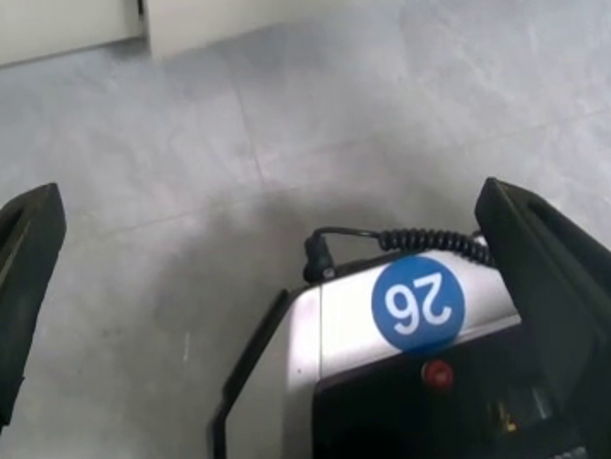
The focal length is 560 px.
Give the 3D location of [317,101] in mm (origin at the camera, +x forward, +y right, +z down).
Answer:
(835, 14, -187)

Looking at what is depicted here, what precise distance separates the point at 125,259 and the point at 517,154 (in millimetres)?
618

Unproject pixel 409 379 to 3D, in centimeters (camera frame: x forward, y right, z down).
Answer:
(56.4, 9.9, 14.6)

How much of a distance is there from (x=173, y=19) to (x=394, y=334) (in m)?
0.428

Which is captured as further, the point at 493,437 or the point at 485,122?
the point at 485,122

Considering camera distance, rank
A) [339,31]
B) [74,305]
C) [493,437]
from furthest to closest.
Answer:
[339,31] → [74,305] → [493,437]

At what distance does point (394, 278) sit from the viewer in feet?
1.883

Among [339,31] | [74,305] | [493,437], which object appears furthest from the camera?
[339,31]

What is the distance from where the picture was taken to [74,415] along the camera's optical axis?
2.276 feet

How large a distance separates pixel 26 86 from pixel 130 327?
1.184ft

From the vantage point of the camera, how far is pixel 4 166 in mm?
708

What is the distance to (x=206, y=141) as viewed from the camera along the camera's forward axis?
0.784 metres

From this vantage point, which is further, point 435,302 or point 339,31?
point 339,31

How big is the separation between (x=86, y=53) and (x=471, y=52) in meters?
0.588

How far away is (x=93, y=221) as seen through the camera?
73.1 cm

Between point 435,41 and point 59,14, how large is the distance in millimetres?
581

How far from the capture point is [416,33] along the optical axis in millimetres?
893

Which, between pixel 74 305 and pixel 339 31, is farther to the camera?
pixel 339 31

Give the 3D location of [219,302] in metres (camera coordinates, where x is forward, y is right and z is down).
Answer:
(0.761, -0.120, 0.100)

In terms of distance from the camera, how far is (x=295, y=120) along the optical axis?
0.823m

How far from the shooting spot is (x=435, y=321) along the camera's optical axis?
582 millimetres

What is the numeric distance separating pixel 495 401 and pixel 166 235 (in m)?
0.445

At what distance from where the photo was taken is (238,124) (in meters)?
0.799
